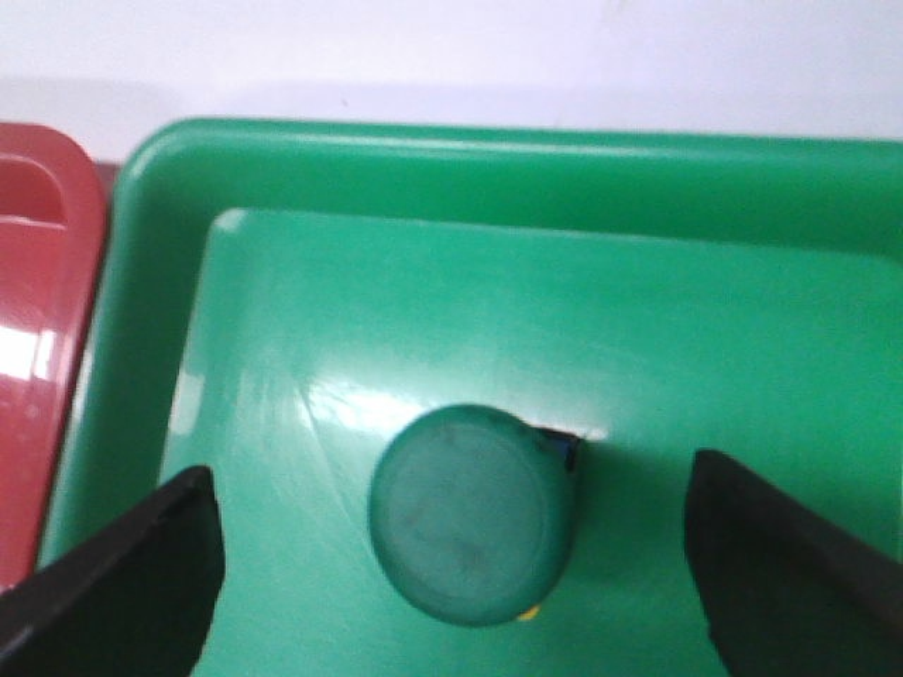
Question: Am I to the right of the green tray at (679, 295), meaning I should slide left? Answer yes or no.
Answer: no

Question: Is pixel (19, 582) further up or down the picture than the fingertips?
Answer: Pixel (19, 582) is further down in the picture.

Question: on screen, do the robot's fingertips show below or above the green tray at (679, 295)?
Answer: The robot's fingertips appear below the green tray at (679, 295) in the photo.

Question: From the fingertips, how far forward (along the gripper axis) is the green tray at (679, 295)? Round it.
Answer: 8 cm in the pointing direction.

